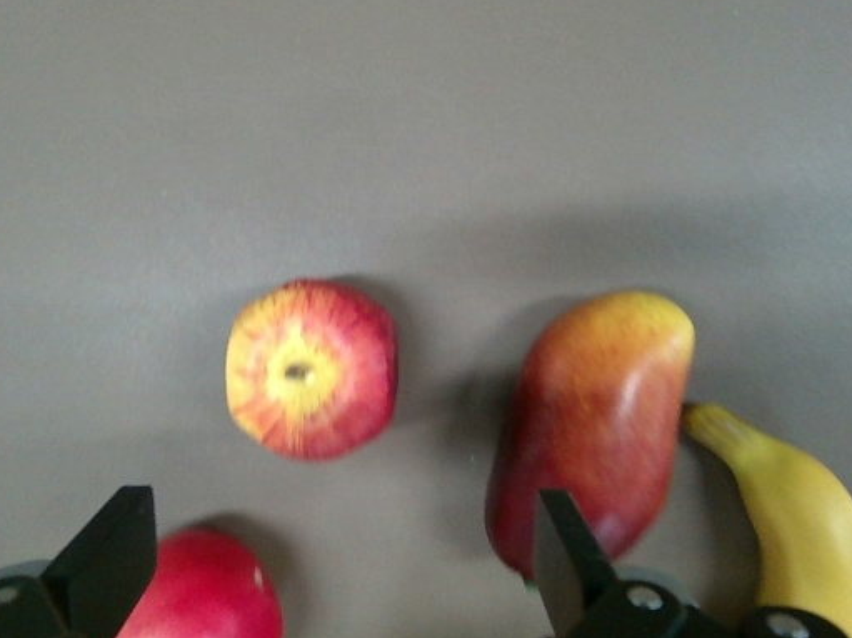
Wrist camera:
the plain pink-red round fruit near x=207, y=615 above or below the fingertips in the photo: Below.
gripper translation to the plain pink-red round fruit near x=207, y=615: Left: 2 inches, then down: 3 inches, then forward: 3 inches.
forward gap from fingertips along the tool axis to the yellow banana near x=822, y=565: 3 inches.
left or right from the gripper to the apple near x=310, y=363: Left.
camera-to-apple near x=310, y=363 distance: 9 inches.
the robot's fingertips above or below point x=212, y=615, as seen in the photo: Above.
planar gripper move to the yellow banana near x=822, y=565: Right: 7 inches, then down: 2 inches.
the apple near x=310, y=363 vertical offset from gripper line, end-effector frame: Up: 1 inch.
